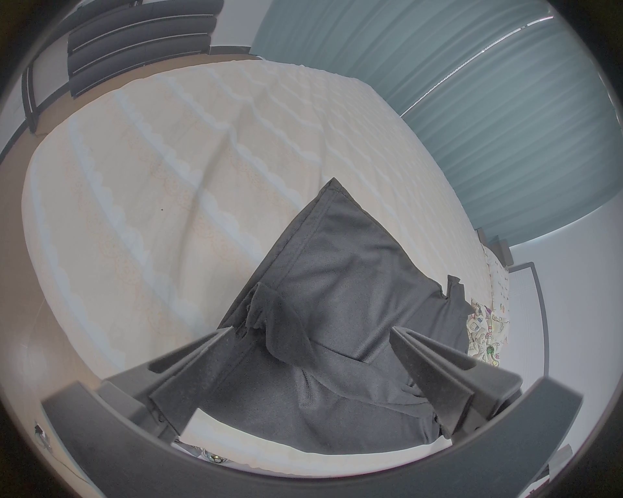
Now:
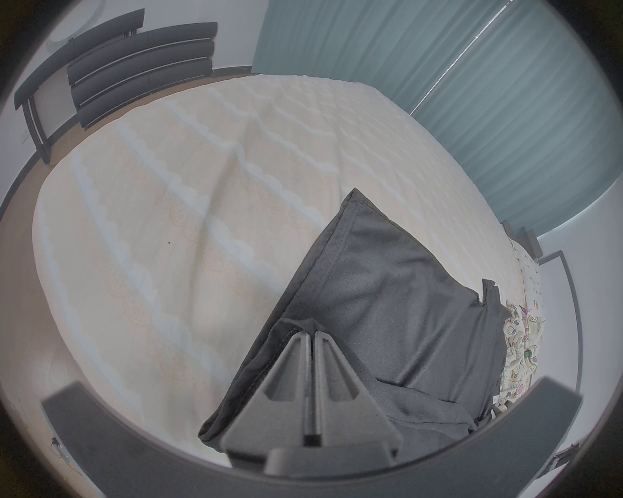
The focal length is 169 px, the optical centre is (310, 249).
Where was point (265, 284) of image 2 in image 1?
[247, 252]
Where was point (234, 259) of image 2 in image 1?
[221, 228]
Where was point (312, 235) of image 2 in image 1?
[291, 214]
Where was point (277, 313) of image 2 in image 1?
[256, 278]
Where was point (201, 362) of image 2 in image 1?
[184, 318]
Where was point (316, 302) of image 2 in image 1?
[290, 271]
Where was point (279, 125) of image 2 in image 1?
[271, 112]
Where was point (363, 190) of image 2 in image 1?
[341, 180]
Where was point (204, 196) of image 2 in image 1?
[197, 170]
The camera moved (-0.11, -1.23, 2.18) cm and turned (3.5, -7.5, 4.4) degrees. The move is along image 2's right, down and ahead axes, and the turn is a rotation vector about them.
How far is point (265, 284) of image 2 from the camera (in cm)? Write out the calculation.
Match in image 1: (247, 252)
Lens distortion: small
With the camera's turn undone = (247, 252) rotated by (-3.5, 7.5, -4.4) degrees = (272, 266)
Shift in y = 266 − 284 = -18 px
Pixels from centre = 266 − 249 = 17 px
Depth = (focal length × move down − pixels from centre × move ahead) ÷ shift = (169 × (-1.23) − 17 × 2.18) ÷ (-18) = (-207.87 − 37.06) ÷ (-18) = -244.93 ÷ (-18) = 13.6 cm
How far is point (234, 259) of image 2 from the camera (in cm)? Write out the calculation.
Match in image 1: (221, 228)
Lens distortion: too large to triangulate
Depth ≈ 12.7 cm
